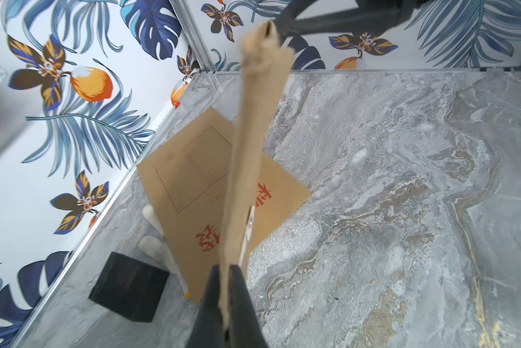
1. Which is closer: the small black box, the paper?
small black box
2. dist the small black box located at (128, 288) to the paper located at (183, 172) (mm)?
210
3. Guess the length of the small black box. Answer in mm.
102
